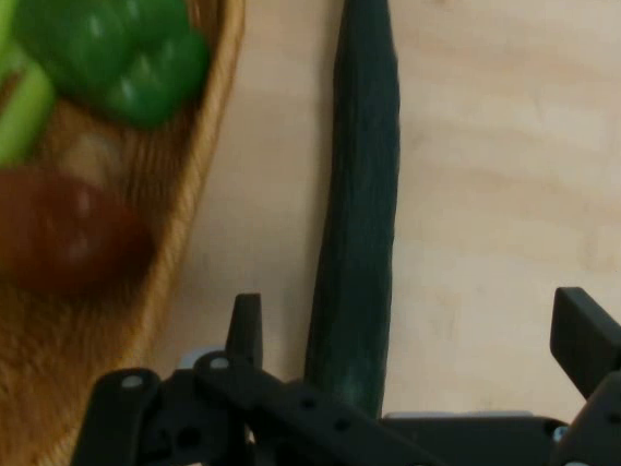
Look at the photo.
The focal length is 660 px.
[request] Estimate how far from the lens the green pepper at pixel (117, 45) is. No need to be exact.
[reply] 0.30 m
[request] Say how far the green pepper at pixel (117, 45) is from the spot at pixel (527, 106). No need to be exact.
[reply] 0.22 m
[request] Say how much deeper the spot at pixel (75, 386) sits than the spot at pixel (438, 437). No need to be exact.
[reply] 0.19 m
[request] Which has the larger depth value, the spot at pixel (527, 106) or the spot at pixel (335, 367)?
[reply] the spot at pixel (527, 106)
